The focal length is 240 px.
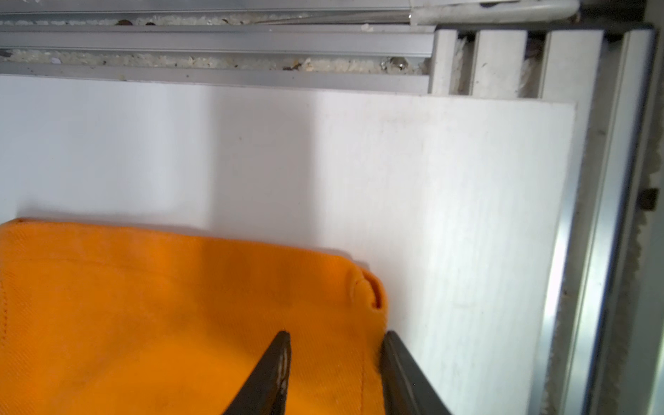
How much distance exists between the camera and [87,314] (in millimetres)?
127

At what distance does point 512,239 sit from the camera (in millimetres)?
101

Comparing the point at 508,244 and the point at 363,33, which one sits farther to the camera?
the point at 363,33

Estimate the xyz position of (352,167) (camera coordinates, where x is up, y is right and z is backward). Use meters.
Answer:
(0.017, 0.009, -0.110)

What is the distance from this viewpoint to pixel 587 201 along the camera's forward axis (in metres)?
0.112

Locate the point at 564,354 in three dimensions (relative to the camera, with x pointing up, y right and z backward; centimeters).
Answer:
(-6.8, 11.5, -11.7)

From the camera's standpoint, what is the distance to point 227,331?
11.7cm

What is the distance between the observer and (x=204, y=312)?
0.390 ft

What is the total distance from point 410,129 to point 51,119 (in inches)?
7.72

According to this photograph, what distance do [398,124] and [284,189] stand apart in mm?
60

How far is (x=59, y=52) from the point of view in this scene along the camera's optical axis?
159mm

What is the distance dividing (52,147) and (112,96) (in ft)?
0.159

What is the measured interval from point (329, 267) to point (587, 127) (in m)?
0.134

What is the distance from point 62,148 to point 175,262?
0.095 m

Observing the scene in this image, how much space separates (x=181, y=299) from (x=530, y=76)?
20.2 centimetres

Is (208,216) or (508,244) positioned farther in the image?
(208,216)

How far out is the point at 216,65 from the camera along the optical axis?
0.145 metres

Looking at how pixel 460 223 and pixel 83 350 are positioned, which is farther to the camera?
pixel 83 350

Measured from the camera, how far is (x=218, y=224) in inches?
4.80

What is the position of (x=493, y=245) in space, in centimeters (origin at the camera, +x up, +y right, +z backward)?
(-1.5, 6.9, -10.2)

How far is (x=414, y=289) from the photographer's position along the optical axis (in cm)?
10.9
